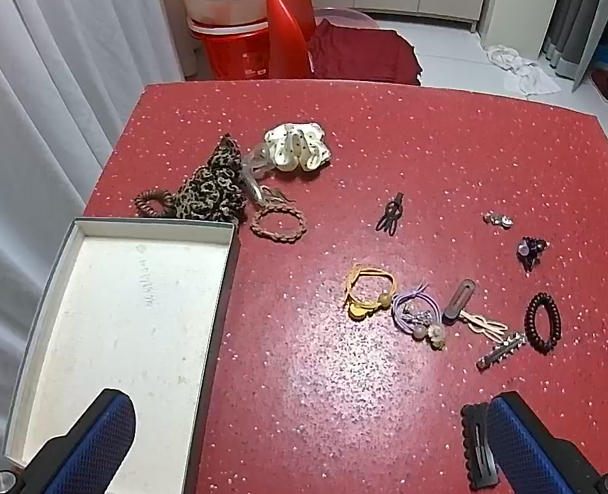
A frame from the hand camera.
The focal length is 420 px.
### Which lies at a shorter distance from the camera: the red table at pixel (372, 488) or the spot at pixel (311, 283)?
the red table at pixel (372, 488)

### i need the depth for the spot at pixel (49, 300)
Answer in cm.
approx. 41.0 cm

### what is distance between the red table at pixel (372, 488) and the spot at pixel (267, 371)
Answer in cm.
approx. 14.6 cm

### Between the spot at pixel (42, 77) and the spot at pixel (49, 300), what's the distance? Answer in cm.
approx. 42.0 cm

